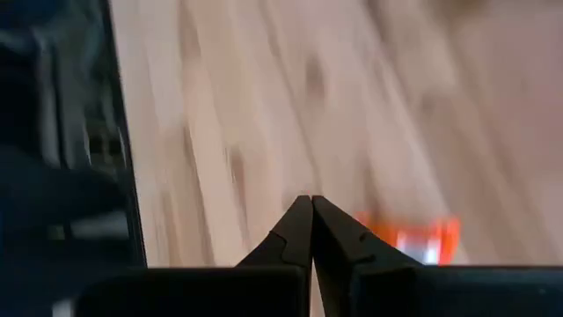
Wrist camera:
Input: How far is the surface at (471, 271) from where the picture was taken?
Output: 3.5 cm
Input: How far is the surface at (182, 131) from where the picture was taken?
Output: 33.2 cm
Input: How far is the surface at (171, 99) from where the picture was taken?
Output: 34.5 cm
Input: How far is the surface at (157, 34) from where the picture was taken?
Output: 37.0 cm
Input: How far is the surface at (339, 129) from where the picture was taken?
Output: 26.0 cm
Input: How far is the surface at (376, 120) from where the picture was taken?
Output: 24.9 cm
